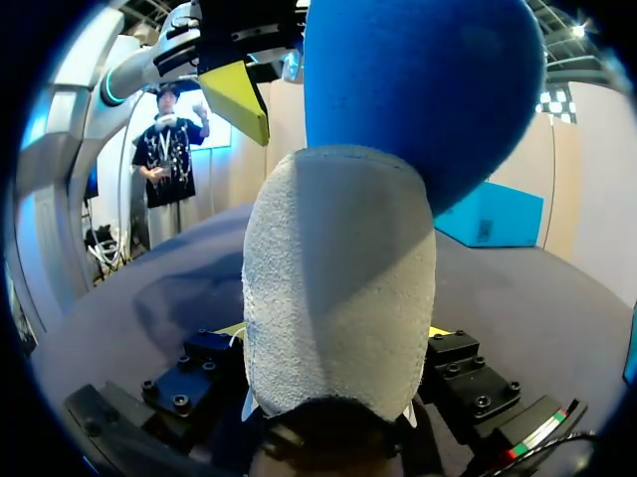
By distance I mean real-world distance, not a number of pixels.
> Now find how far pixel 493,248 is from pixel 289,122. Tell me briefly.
Looks like 70.8 inches.
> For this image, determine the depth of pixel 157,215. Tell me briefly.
That's 42.6 inches.
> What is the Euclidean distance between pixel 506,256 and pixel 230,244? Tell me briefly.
approx 21.0 inches
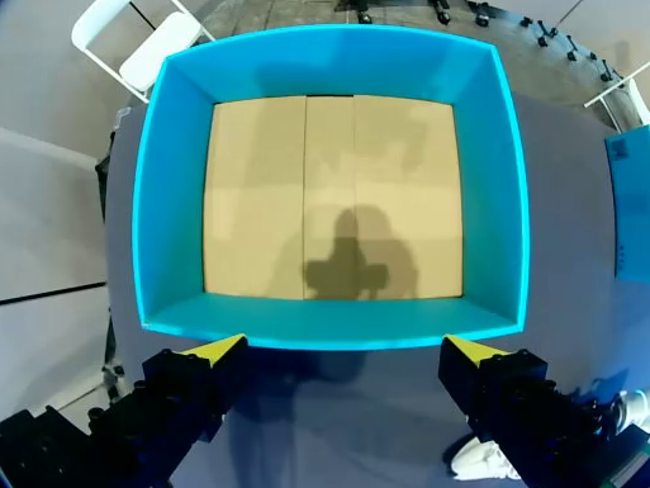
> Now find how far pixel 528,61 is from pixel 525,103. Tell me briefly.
Looks like 56.9 inches.
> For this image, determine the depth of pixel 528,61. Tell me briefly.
That's 39.3 inches.
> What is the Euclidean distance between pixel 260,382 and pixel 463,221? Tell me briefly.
approx 14.5 inches
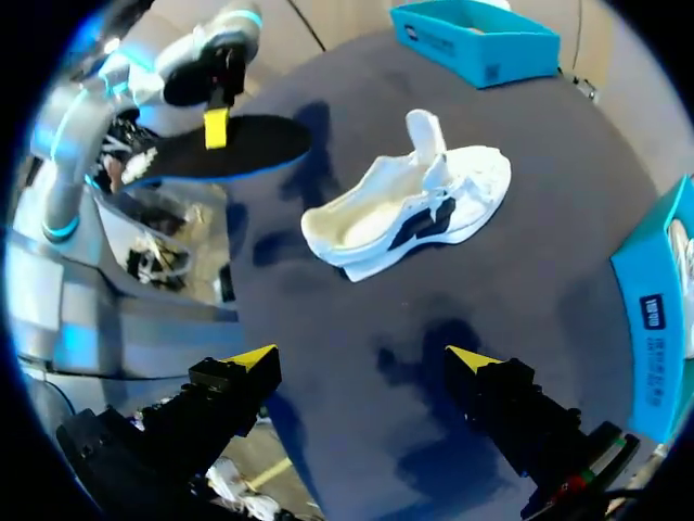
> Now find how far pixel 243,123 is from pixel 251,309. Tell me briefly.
Looks like 12.6 inches.
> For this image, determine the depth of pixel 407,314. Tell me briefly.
That's 11.7 inches.
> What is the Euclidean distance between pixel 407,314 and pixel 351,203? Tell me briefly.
approx 6.3 inches
